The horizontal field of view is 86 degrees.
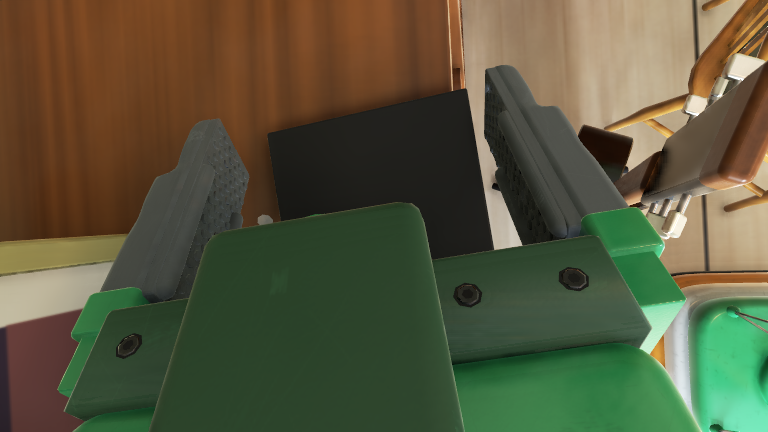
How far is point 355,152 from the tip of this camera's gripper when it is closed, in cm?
2.3

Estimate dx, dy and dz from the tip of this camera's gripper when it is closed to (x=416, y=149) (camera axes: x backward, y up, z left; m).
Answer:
(-0.016, -0.006, -0.023)

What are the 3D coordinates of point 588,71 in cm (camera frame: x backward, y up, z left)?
(-132.9, 46.9, -66.4)

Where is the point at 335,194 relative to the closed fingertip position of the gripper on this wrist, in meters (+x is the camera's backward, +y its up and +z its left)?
(-0.024, -0.025, 0.011)

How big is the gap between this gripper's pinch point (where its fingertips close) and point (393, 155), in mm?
24

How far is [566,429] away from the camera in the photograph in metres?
0.053

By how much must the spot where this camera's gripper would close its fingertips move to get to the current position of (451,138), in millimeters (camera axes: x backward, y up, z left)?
(-13, -2, -37)

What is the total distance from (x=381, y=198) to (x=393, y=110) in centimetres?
3.7

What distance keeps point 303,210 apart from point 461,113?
0.260 feet

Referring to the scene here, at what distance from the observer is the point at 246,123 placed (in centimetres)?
21.1

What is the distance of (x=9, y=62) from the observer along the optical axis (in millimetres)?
244

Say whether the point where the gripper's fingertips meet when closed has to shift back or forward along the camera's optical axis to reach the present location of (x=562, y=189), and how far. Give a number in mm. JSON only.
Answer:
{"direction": "back", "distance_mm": 58}

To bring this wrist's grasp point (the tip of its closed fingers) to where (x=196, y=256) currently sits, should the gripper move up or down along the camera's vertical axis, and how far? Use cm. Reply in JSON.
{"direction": "down", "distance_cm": 4.5}

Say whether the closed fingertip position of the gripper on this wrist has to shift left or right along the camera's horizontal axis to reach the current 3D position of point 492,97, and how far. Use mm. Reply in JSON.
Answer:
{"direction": "right", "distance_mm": 46}

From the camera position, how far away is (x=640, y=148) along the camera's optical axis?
1299 millimetres

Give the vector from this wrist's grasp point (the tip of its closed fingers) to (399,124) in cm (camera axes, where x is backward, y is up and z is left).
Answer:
(-1.7, 0.4, -1.6)

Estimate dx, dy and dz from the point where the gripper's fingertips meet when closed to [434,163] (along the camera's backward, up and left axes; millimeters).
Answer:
(-14, -12, -31)

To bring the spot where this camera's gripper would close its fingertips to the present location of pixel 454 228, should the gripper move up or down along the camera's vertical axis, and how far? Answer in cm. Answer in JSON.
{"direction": "down", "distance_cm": 3.9}

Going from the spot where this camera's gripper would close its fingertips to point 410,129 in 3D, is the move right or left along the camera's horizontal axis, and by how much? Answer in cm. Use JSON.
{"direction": "right", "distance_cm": 2.1}

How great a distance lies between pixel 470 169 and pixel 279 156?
84mm
